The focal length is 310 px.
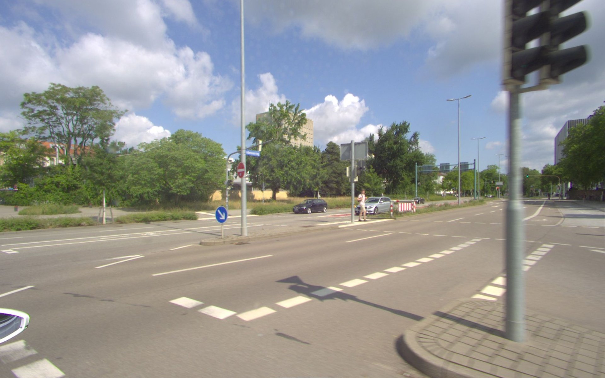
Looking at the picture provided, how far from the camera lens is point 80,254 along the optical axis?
8913mm

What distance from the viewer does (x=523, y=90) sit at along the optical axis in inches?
114

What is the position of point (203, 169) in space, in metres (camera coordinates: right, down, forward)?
(-10.36, -2.55, 32.14)

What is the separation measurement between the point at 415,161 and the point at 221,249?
70.4 m

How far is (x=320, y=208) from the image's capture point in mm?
31268

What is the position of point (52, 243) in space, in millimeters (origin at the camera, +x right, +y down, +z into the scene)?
(-9254, 1752, 11448)

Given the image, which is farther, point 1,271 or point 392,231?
point 392,231

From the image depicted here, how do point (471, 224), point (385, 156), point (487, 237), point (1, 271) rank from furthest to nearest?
point (385, 156)
point (471, 224)
point (487, 237)
point (1, 271)

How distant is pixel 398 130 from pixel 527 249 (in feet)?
258

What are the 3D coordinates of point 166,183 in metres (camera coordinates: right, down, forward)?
(-14.47, -1.17, 32.81)

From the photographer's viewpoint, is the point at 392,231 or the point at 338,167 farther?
the point at 338,167

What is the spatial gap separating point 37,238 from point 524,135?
17312 mm

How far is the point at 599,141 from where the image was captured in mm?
48643

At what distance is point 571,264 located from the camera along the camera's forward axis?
6824 millimetres

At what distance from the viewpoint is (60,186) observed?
44479mm

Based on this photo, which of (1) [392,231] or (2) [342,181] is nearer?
(1) [392,231]

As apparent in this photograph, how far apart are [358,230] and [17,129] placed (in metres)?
50.1

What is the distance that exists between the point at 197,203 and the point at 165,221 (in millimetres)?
12558

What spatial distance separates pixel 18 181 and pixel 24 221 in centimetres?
4003

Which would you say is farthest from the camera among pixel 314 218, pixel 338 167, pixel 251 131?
pixel 338 167

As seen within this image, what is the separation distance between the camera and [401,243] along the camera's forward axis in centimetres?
971

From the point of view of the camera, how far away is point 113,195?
119 feet

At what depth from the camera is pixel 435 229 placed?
1361 cm
